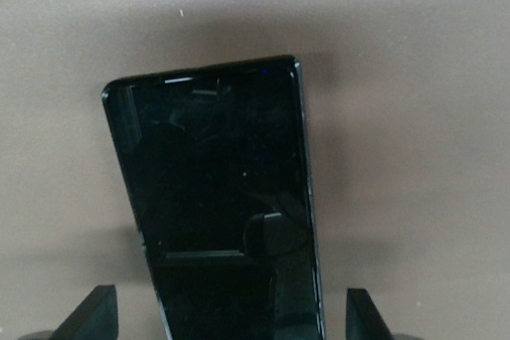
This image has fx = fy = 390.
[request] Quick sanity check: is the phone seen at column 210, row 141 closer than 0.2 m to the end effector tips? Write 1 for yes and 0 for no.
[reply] 1
